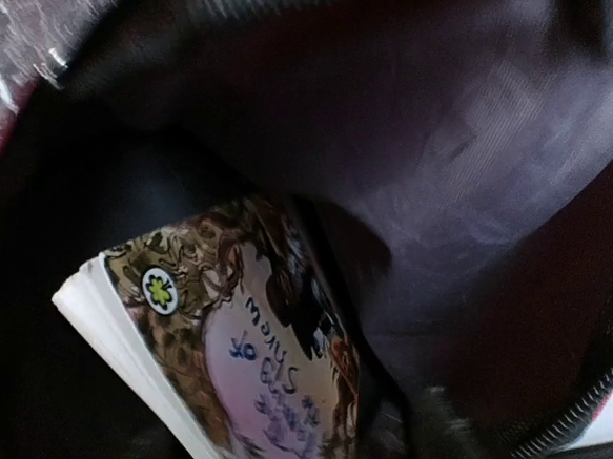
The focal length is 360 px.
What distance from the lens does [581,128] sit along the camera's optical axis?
49mm

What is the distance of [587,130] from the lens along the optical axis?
49mm

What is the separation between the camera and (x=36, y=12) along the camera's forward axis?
20.4 centimetres

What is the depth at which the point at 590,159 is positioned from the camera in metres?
0.05

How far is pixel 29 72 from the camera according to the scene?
0.19 m

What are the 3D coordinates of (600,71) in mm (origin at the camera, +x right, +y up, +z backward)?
(50, 27, -43)

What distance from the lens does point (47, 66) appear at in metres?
0.20

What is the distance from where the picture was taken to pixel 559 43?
4.2 cm

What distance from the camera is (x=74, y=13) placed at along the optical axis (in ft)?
0.75

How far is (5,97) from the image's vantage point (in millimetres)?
173
